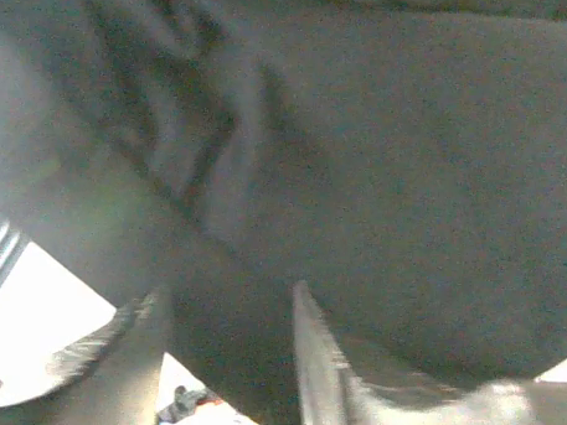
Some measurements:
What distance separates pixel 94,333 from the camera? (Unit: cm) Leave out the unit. 10
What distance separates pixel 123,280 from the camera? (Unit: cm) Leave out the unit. 14
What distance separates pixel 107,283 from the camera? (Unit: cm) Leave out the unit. 13
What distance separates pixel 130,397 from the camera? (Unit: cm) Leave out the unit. 10
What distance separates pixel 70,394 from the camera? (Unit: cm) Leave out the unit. 7
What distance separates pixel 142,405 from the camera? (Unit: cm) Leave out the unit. 11
